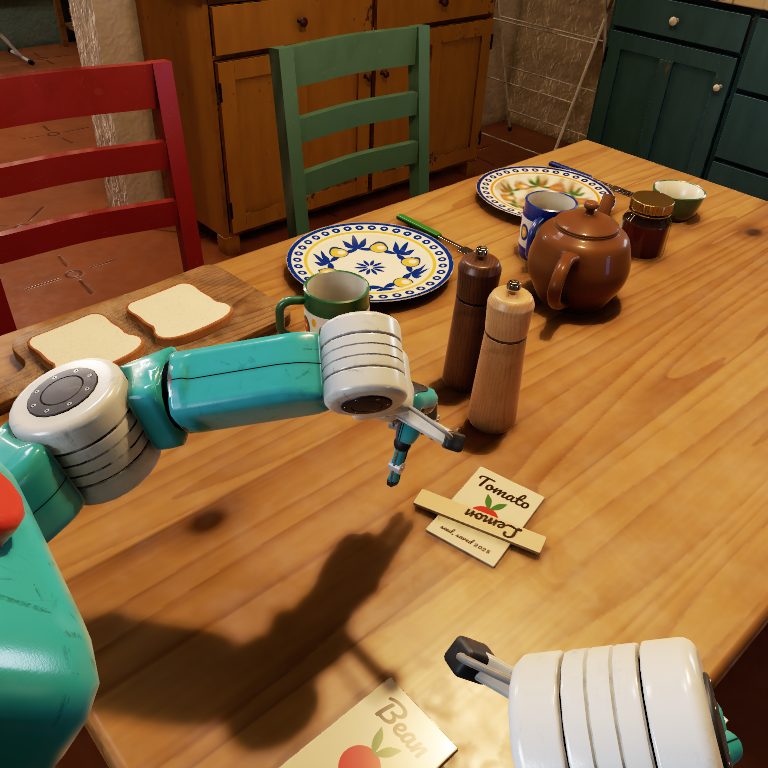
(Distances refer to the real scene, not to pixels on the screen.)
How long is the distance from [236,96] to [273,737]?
7.441 feet

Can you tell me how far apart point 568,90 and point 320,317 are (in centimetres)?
337.6

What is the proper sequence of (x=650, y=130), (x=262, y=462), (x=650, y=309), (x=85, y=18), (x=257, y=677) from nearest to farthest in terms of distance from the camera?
1. (x=257, y=677)
2. (x=262, y=462)
3. (x=650, y=309)
4. (x=85, y=18)
5. (x=650, y=130)

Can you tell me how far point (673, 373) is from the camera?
0.926 m

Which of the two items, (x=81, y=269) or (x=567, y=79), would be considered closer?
(x=81, y=269)

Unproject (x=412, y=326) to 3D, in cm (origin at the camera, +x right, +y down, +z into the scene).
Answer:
(3.9, -7.8, 98.8)

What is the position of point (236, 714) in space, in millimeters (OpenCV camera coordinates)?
(-111, 249, 552)

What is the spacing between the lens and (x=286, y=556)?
672 mm

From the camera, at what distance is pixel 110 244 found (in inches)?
108.31

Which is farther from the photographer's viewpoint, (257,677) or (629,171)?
(629,171)

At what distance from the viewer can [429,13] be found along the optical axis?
2786mm

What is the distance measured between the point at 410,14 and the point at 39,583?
2.884 meters

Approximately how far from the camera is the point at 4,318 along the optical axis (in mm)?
1323

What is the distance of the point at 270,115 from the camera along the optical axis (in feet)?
8.324

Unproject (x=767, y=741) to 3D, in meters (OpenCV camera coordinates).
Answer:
(0.698, 0.651, 1.332)

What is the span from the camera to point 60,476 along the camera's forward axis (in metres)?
0.486

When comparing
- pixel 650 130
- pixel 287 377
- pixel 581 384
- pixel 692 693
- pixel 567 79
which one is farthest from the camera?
pixel 567 79

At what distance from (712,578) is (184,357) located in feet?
1.669

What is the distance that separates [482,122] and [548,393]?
346.0 cm

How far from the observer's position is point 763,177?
262.9 centimetres

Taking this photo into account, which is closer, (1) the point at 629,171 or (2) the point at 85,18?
(1) the point at 629,171

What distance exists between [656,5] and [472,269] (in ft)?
8.031

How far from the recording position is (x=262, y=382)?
49.7cm
